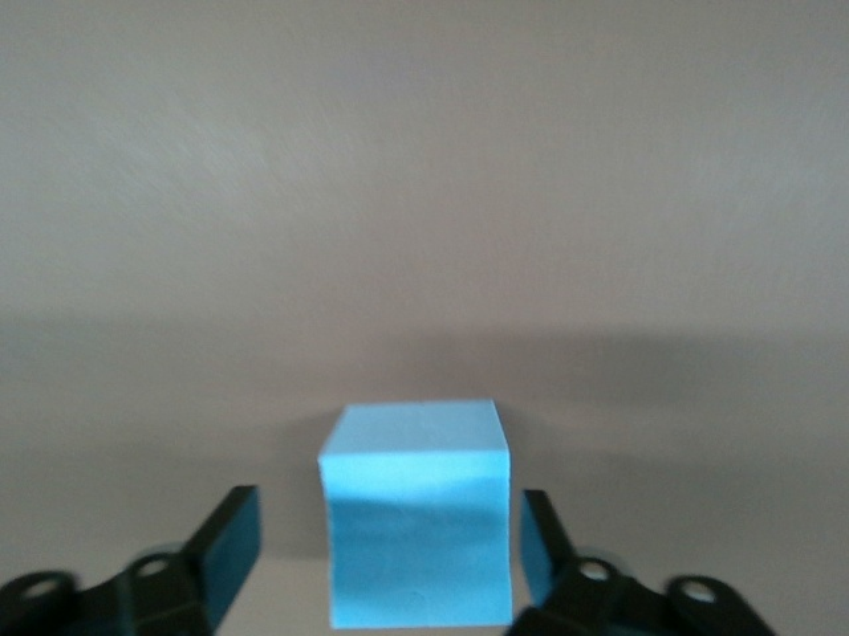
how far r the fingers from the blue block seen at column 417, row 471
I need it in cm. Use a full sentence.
Distance from the claw tips to the blue block seen at column 417, row 471 is estimated at 1.9 cm.
